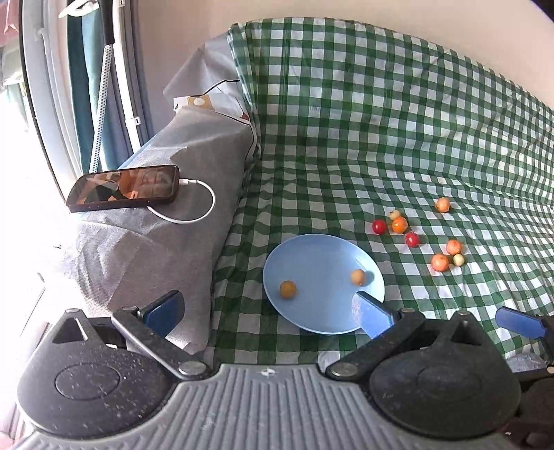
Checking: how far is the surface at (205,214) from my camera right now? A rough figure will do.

I'd estimate 13 inches.

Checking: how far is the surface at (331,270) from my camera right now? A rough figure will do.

I'd estimate 16 inches.

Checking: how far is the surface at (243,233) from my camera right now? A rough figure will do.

I'd estimate 18 inches.

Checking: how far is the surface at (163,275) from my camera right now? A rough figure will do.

I'd estimate 10 inches.

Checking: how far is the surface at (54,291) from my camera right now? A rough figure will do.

I'd estimate 7 inches.

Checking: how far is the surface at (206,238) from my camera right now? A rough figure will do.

I'd estimate 13 inches.

